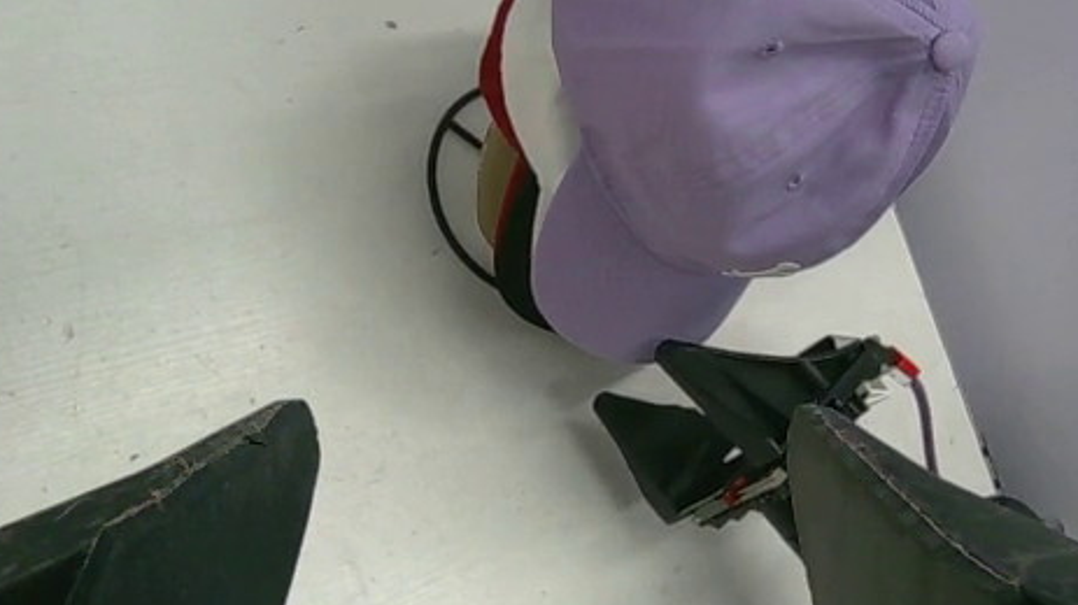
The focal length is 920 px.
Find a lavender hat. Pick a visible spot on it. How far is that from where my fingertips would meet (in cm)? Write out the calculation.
Where the fingertips would meet: pixel (548, 425), depth: about 14.9 cm
Lavender hat: pixel (767, 33), depth: about 31.5 cm
Forward = object depth - fingertip depth = 31.5 - 14.9 = 16.6 cm
Right of the fingertips: about 7.0 cm
Down from the fingertips: about -11.7 cm
Total distance = sqrt(forward^2 + right^2 + down^2) = sqrt(16.6^2 + 7.0^2 + (-11.7)^2) = 21.5 cm
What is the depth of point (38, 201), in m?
0.429
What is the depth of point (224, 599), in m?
0.113
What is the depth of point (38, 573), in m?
0.078
